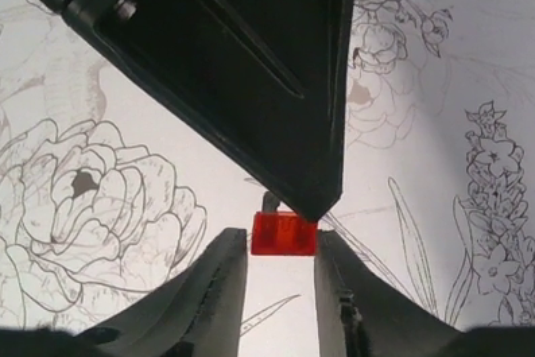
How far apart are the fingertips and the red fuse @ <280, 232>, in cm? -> 0.5 cm from the fingertips.
